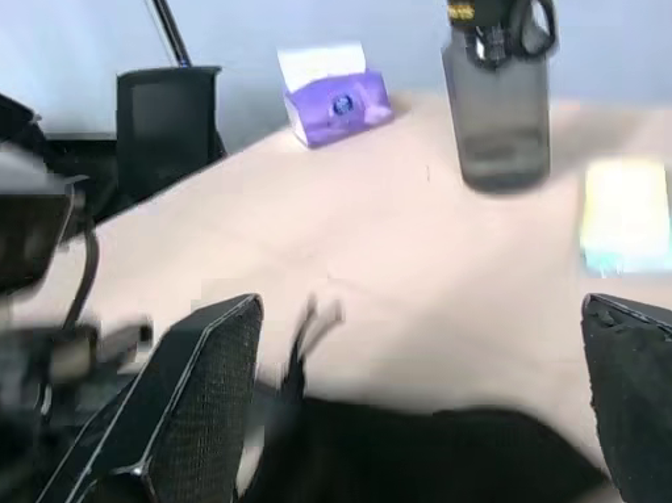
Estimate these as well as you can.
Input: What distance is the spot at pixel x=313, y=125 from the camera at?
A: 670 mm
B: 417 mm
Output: A
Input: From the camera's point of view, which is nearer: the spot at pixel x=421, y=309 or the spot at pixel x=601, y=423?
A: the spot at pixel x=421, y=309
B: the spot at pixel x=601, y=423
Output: B
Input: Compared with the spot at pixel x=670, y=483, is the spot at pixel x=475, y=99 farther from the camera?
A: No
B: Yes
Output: B
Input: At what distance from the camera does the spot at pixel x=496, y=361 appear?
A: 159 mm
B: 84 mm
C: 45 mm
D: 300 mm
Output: D
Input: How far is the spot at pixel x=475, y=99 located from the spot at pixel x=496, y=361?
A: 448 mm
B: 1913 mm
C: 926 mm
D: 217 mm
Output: D
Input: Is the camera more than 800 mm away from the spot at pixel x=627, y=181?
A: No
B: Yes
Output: A
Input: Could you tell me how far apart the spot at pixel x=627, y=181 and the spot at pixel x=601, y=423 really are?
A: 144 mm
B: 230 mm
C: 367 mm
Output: C
